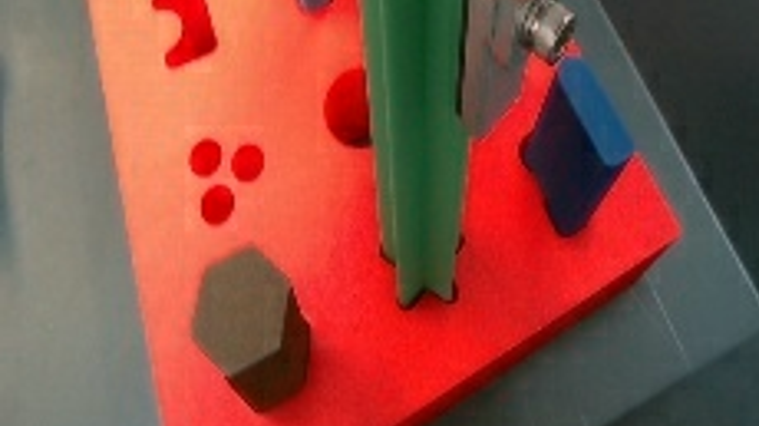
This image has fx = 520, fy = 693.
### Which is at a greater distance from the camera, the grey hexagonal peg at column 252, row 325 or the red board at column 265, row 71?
the red board

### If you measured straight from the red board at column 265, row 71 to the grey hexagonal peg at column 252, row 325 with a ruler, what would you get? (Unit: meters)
~0.124 meters

